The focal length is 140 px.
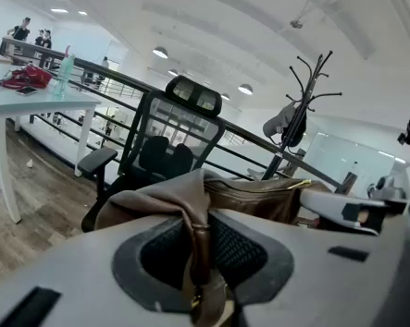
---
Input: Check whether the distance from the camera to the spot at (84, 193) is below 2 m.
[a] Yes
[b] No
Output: a
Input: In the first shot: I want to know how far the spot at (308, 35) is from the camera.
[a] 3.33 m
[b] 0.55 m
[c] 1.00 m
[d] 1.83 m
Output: d
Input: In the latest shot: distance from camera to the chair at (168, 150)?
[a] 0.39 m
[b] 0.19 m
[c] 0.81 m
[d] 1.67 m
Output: c
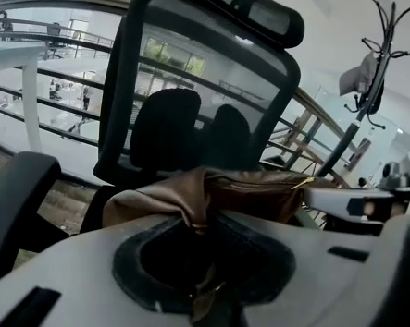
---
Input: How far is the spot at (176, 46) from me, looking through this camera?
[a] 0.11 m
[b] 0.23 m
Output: b
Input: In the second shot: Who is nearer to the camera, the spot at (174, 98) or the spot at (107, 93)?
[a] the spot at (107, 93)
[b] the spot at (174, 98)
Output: b
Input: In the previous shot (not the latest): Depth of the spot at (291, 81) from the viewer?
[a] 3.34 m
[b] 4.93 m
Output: a
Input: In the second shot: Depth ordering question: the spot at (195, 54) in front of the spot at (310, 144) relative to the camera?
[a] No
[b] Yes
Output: b
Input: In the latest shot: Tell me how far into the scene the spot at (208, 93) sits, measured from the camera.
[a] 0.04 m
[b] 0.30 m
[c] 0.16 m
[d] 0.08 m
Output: b
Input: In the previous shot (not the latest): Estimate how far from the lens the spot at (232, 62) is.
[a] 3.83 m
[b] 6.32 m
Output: a
